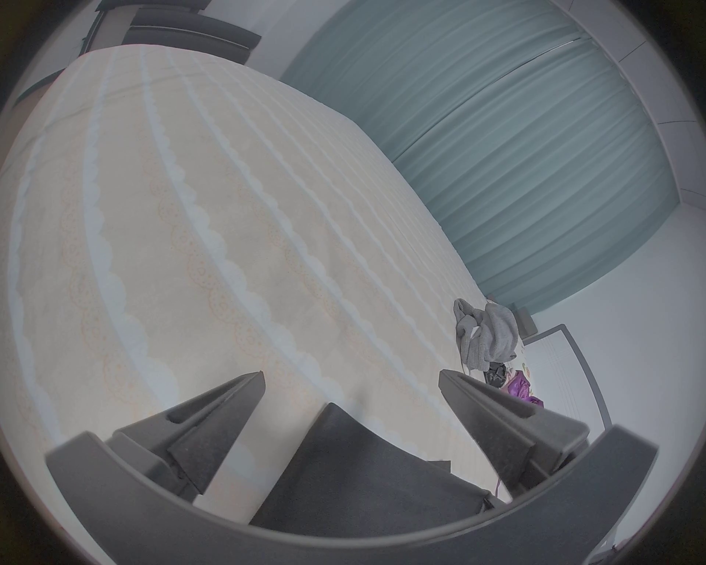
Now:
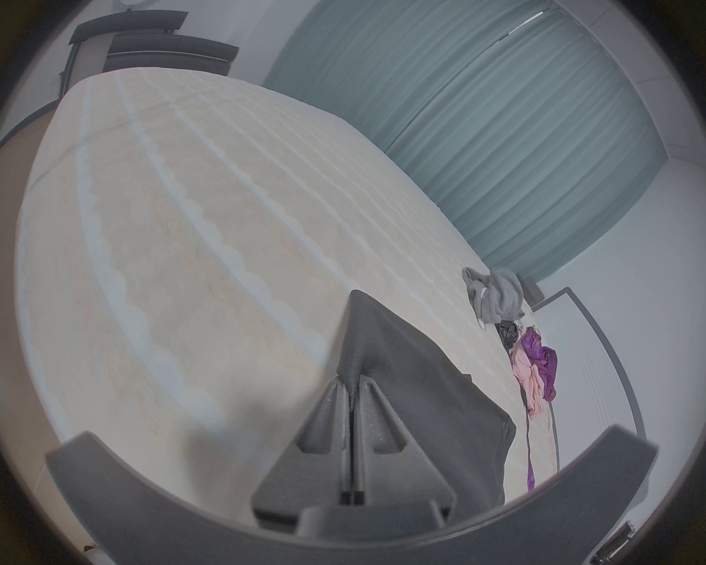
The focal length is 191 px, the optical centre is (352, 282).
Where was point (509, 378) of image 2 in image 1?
hidden
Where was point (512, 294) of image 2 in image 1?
[506, 337]
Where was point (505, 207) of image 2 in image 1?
[510, 233]
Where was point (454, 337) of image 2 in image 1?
[425, 396]
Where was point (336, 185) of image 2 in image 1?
[308, 191]
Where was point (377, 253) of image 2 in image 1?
[337, 285]
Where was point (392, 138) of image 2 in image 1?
[402, 148]
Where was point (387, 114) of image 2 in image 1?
[400, 123]
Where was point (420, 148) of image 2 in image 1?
[429, 162]
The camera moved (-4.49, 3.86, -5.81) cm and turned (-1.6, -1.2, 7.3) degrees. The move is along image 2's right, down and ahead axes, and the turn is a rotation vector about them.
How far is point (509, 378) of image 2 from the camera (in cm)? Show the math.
Same point in image 1: hidden, so can't triangulate
Estimated depth ≈ 35.9 cm
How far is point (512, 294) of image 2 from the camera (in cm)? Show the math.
Same point in image 1: (506, 337)
Lens distortion: too large to triangulate
Estimated depth ≈ 41.4 cm
